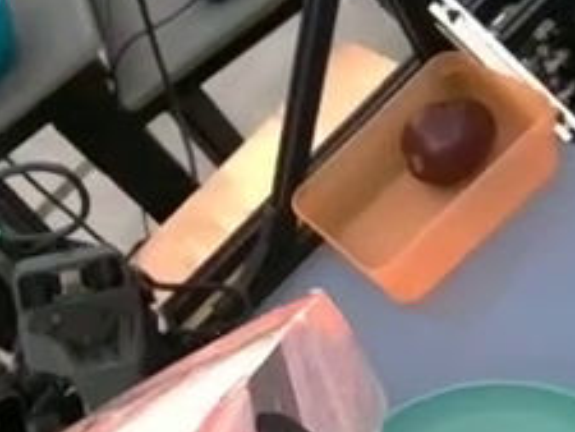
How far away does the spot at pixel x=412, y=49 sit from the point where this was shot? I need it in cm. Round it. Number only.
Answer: 76
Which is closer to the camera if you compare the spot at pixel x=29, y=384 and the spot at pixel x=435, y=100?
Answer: spot at pixel x=29, y=384
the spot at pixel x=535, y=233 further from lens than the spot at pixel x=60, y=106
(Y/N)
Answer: N.
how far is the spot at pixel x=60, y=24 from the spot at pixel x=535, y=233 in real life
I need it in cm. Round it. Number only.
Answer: 58
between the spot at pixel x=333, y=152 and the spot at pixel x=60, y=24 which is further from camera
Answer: spot at pixel x=60, y=24
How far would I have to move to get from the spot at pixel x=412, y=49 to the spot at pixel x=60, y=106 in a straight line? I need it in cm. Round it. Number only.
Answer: 39
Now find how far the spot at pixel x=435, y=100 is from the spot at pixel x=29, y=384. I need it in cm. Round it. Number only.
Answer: 45
